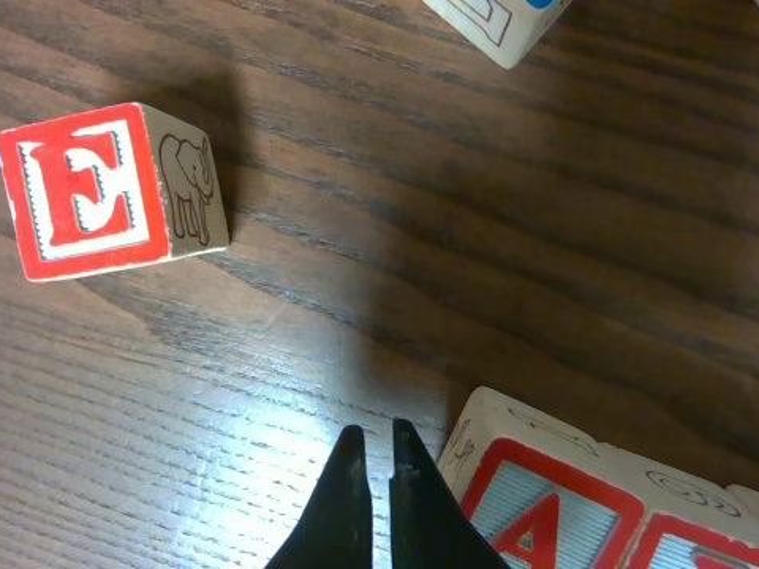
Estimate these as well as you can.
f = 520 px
Please work out how wide the block near 108,168 is.
(A) 0.8 inches
(B) 1.6 inches
(B)
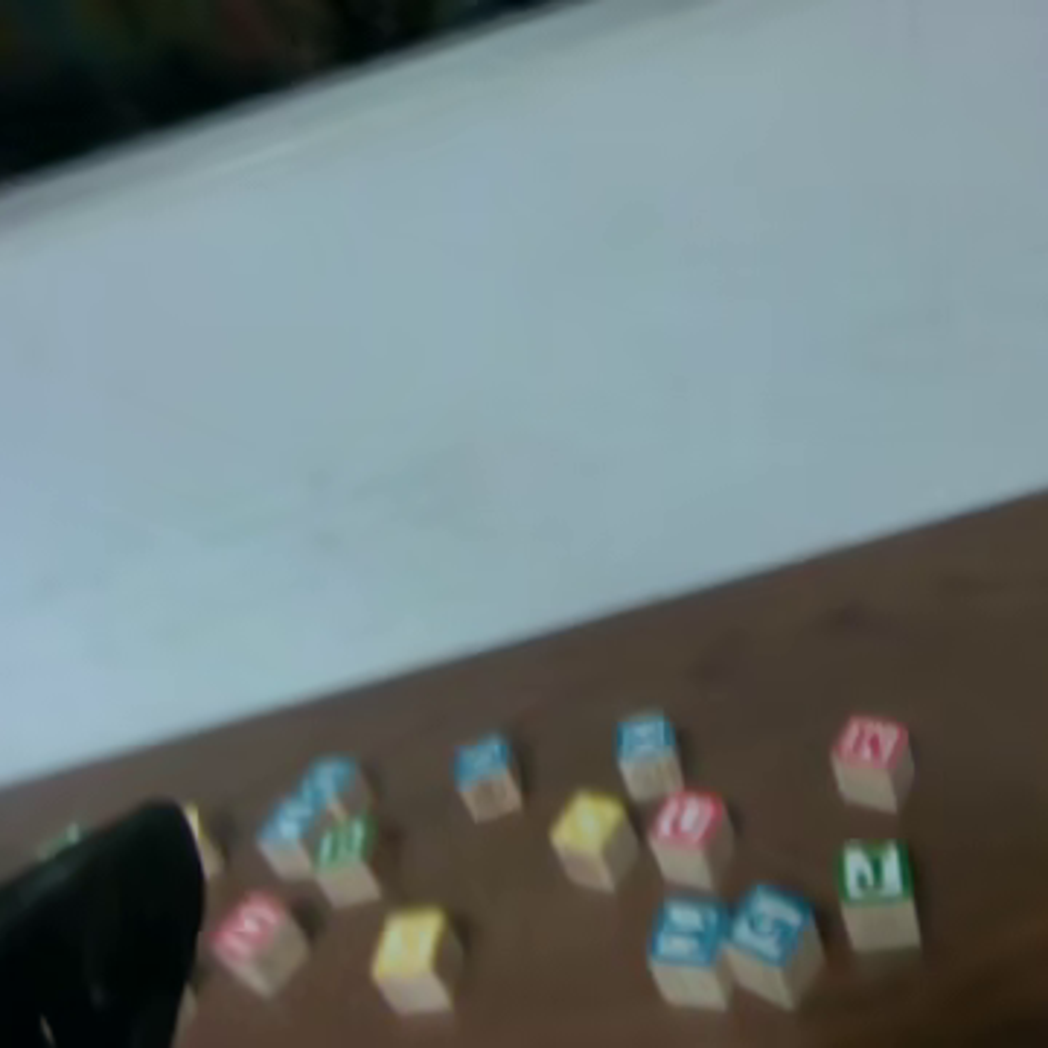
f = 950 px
Please work out how wide the yellow cube near 595,842 is.
(A) 3.0 inches
(B) 1.7 inches
(B)
